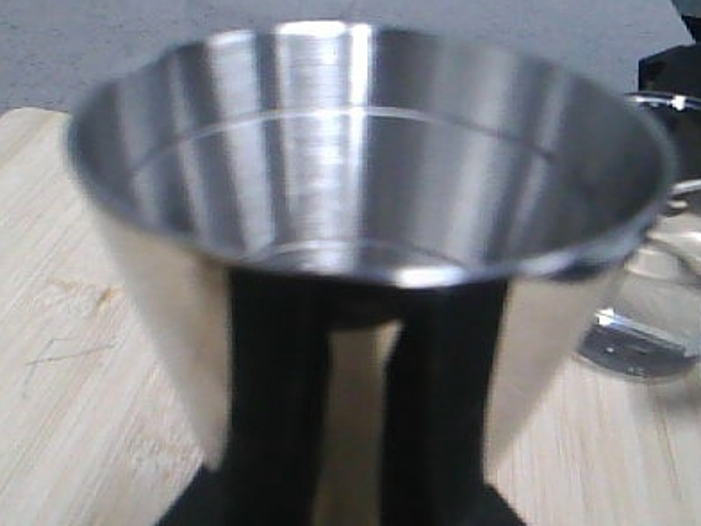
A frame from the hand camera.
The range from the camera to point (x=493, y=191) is 110 mm.
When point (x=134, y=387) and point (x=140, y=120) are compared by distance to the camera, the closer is point (x=140, y=120).
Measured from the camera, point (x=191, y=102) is 104 mm away.
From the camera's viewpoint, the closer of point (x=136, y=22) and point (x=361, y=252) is point (x=361, y=252).
